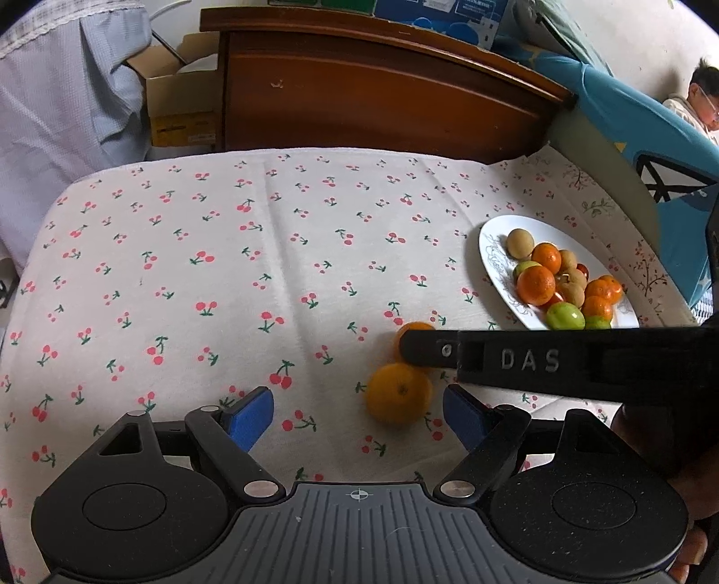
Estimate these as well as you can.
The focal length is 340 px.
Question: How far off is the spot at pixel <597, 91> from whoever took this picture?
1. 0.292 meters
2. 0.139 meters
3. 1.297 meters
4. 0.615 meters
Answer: 1

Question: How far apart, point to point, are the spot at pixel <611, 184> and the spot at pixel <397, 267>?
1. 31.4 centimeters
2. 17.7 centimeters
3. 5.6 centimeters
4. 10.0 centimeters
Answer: 1

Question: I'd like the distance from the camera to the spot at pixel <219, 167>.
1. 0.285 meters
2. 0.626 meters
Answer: 1

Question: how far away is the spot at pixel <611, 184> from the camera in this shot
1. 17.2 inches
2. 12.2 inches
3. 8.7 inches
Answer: 2

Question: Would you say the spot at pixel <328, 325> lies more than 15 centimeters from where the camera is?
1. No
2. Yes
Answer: 2

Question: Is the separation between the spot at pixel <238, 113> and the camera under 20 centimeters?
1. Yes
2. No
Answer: 2

